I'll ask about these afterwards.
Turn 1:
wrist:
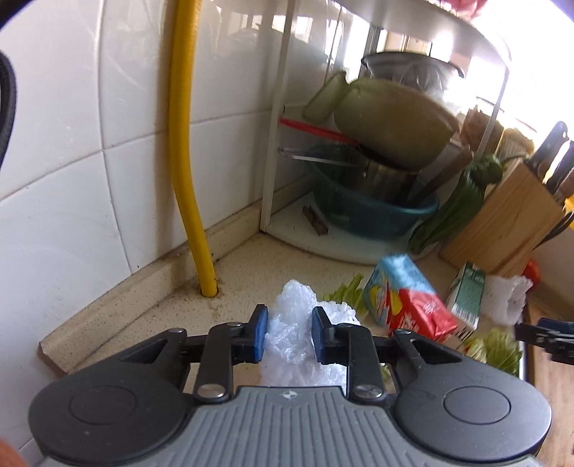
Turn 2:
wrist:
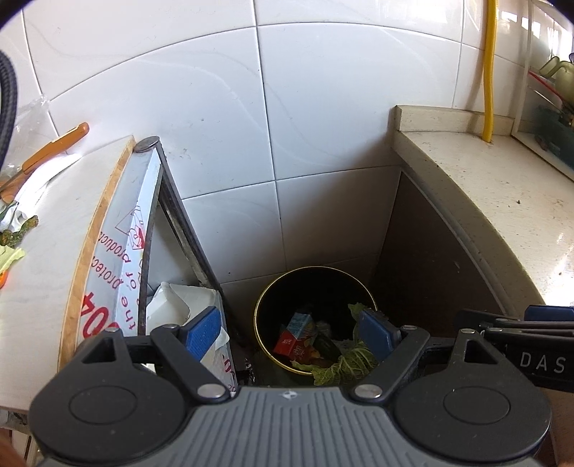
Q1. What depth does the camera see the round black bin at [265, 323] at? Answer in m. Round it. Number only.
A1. 0.52

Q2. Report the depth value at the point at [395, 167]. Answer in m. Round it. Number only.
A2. 0.40

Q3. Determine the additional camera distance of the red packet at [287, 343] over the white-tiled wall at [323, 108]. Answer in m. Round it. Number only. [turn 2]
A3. 0.17

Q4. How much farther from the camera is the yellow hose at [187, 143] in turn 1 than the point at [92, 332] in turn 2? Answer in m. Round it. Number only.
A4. 0.08

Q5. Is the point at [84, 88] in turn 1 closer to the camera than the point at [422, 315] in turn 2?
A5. Yes

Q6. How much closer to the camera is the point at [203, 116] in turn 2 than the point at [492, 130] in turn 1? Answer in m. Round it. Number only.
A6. 0.04

